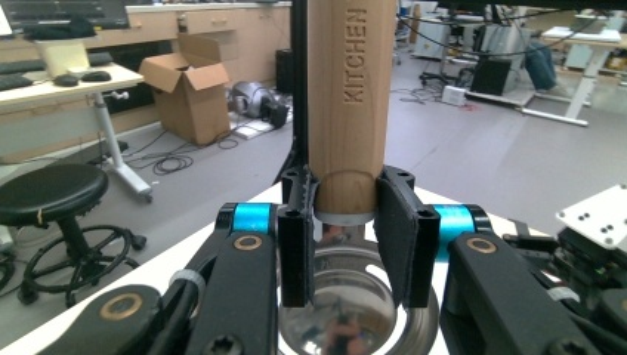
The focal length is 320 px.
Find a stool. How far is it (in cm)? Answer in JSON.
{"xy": [49, 195], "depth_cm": 96.3}
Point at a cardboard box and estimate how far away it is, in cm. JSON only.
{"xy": [185, 76], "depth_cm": 199.3}
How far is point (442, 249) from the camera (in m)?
0.078
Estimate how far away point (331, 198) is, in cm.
10.1
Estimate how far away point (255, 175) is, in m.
1.949
